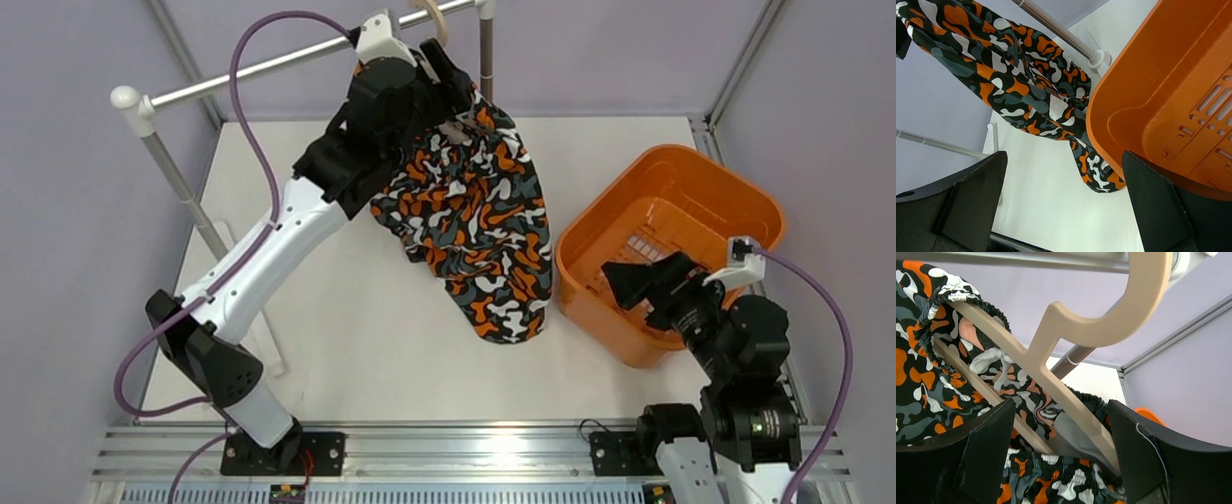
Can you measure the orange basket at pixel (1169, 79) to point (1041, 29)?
61.1cm

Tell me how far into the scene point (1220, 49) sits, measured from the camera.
33.7cm

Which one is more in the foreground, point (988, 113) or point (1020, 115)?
Point (1020, 115)

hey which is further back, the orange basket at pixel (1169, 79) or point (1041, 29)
Point (1041, 29)

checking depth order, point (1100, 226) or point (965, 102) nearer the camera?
Point (1100, 226)

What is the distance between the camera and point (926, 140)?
60.6cm

